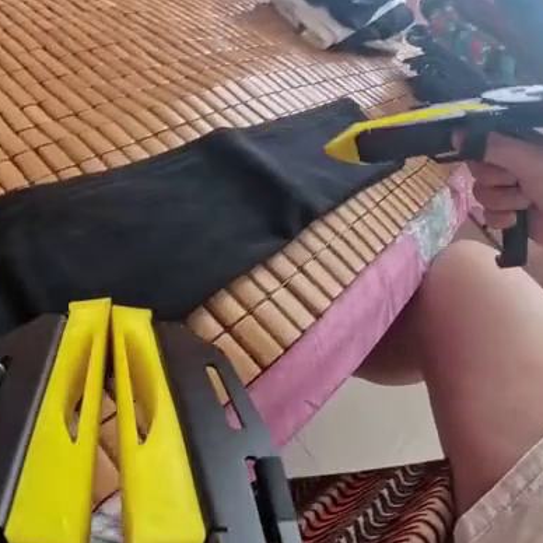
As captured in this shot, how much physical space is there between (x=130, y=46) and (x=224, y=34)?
0.204 metres

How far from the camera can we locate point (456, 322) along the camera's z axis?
1.480 feet

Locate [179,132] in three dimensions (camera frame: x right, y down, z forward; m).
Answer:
(-0.094, -0.156, 0.420)

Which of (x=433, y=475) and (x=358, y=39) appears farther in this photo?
(x=358, y=39)

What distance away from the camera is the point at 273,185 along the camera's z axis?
0.406 meters

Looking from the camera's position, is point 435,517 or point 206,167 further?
point 206,167

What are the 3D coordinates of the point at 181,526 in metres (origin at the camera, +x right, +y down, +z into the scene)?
(-0.013, 0.045, 0.060)

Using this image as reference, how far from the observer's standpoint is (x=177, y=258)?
312mm

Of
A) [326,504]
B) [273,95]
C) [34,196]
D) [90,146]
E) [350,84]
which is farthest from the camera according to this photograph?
[350,84]

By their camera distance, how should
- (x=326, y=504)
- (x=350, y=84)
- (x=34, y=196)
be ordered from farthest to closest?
(x=350, y=84)
(x=326, y=504)
(x=34, y=196)

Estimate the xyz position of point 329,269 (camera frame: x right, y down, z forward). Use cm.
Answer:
(5.6, -0.2, 38.8)

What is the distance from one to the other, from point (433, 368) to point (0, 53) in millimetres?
684

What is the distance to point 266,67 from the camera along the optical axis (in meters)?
0.607

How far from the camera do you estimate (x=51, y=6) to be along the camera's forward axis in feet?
1.678

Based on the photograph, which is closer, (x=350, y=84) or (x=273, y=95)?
(x=273, y=95)

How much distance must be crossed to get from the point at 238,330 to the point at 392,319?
221 mm

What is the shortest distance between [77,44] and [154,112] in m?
0.198

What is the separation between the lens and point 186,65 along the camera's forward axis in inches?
20.74

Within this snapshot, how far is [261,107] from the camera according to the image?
0.518m

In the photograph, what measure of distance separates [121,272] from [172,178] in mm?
125

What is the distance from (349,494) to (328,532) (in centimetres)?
6.3

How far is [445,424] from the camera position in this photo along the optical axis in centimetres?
41.8

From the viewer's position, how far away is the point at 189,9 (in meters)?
0.669
